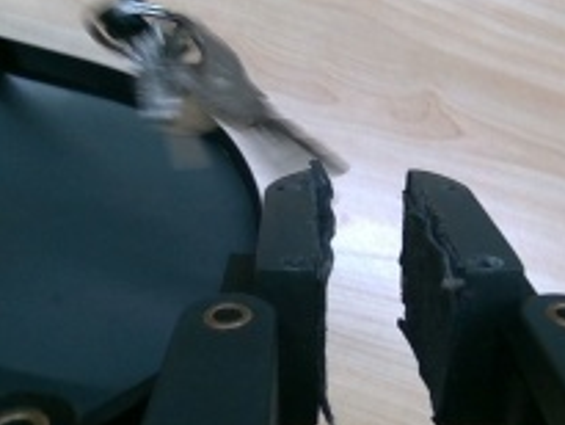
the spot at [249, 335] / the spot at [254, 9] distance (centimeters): 27
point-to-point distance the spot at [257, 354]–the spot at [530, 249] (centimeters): 27
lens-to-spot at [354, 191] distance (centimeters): 30
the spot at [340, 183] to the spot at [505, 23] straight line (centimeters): 13
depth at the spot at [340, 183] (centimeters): 30
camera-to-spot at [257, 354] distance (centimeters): 6
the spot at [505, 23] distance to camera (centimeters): 32
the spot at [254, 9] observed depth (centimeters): 31
